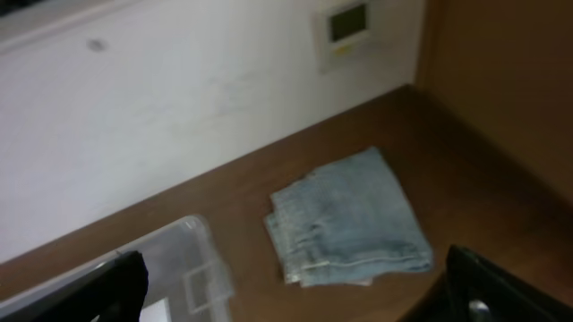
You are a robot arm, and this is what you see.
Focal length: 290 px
Prompt: the depth at the spot at pixel (193,186)? Measure in m. Tell me briefly.
Response: 0.653 m.

Prompt: Measure how far the spot at pixel (397,221) and the spot at pixel (335,94) are from each other. Measure in m. Tell me briefly.
Response: Approximately 0.320 m.

Prompt: Verify: the spot at pixel (108,160) has smaller depth from the camera than the spot at pixel (135,72). Reply YES or NO.
Response: NO.

Prompt: What's the range from the camera to the spot at pixel (188,72)? Measure in m. Tell me briefly.
Response: Maybe 0.504 m.

Prompt: Which is the far one, the spot at pixel (397,221) or the spot at pixel (335,94)? Answer in a sentence.
Response: It would be the spot at pixel (335,94).

Prompt: If you stretched a string from the spot at pixel (135,72) straight to the spot at pixel (108,160), how long would it be? Measure in m. Answer in a sentence.
Response: They're about 0.200 m apart.

